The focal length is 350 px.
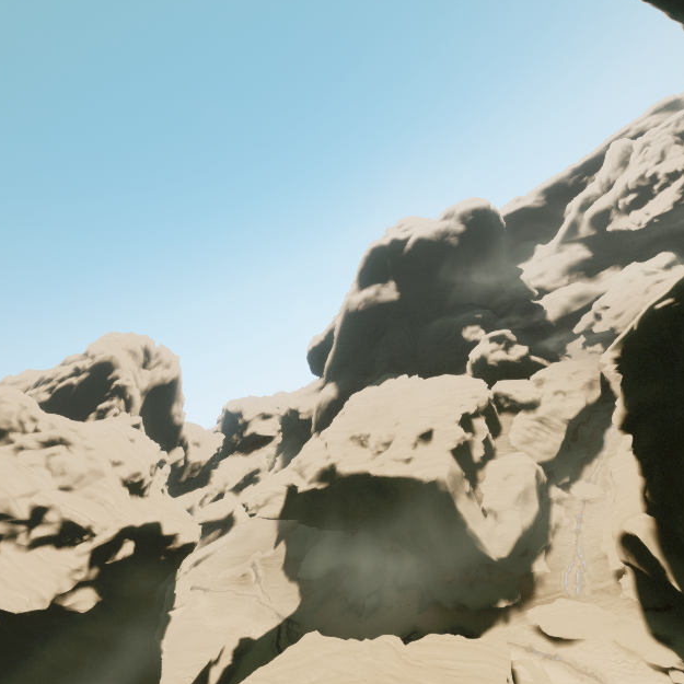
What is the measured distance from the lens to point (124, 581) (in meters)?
36.4

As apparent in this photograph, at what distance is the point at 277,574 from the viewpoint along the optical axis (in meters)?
58.0

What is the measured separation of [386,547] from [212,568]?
38.7 metres

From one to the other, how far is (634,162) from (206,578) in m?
112

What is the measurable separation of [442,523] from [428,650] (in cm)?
1216

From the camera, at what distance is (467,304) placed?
234 ft

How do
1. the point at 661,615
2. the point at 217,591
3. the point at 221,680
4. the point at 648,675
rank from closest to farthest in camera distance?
the point at 648,675 < the point at 661,615 < the point at 221,680 < the point at 217,591

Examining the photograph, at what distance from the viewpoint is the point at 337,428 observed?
164 feet

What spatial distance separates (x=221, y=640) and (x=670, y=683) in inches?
1866

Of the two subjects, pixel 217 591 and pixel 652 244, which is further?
pixel 652 244

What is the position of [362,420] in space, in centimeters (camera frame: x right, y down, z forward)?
(303, 1133, 5004)

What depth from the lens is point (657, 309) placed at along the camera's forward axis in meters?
18.3

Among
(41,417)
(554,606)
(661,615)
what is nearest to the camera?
(661,615)

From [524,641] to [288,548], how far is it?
147 feet

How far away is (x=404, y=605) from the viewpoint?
36.1 metres

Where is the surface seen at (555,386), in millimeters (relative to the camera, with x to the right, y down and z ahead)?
(27046, 5722, 44364)

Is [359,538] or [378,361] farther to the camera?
[378,361]

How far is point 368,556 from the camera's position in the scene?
1760 inches

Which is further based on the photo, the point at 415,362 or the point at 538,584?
the point at 415,362

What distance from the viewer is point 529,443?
39978 millimetres

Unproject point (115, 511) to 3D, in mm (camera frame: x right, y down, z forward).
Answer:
(-26259, 19732, 40387)

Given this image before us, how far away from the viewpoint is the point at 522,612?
2791 cm

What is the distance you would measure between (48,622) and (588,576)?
4753 centimetres
